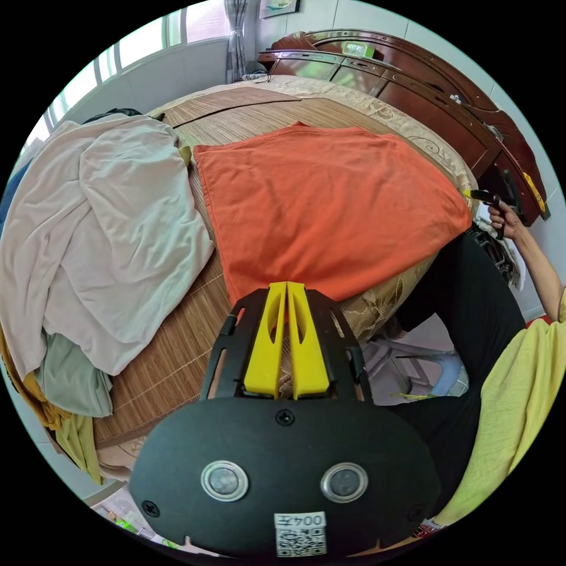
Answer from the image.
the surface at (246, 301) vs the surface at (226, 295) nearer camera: the surface at (246, 301)
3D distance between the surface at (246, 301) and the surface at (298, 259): 10.1cm
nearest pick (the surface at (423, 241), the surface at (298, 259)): the surface at (298, 259)
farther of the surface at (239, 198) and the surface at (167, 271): the surface at (239, 198)
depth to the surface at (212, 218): 19.5cm
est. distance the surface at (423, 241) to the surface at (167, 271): 38.3cm
